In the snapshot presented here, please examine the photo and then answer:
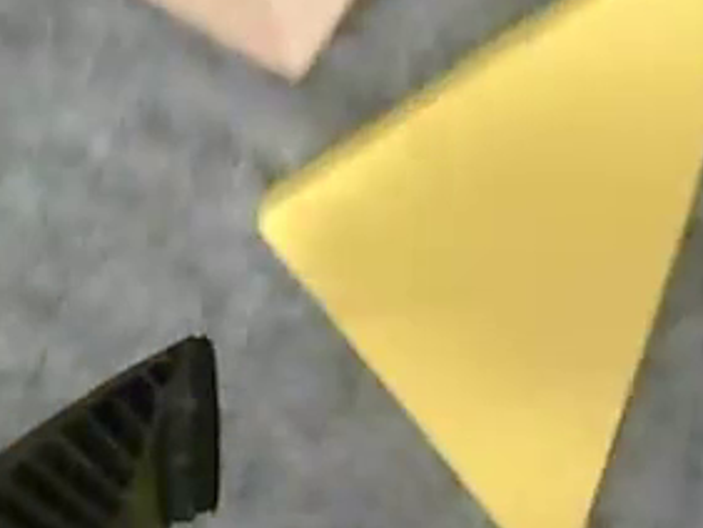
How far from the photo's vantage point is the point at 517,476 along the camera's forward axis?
0.523 ft

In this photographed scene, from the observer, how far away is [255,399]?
16.0 cm

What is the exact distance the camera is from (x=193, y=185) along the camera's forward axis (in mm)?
143

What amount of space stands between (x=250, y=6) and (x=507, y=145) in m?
0.034

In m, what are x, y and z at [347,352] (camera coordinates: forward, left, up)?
(0.156, 0.001, -0.012)

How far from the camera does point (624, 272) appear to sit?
0.468ft

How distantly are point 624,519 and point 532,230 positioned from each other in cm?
5.5

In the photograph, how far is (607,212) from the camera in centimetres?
13.8

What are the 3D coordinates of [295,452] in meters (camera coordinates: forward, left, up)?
(0.165, 0.008, -0.027)

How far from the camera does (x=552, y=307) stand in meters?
0.145

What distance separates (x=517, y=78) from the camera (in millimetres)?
129

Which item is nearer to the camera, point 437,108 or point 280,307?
point 437,108

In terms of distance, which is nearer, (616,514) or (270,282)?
(270,282)

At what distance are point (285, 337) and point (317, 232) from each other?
0.021 meters

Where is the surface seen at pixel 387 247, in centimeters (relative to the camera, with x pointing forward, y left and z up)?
(14.1, -0.4, 0.2)

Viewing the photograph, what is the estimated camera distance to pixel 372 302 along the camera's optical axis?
14.5 cm

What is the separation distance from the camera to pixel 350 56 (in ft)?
0.440

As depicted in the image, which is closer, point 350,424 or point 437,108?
point 437,108

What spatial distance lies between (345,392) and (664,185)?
0.170ft

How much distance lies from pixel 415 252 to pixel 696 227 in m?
0.036

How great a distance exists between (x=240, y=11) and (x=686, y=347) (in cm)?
7.6
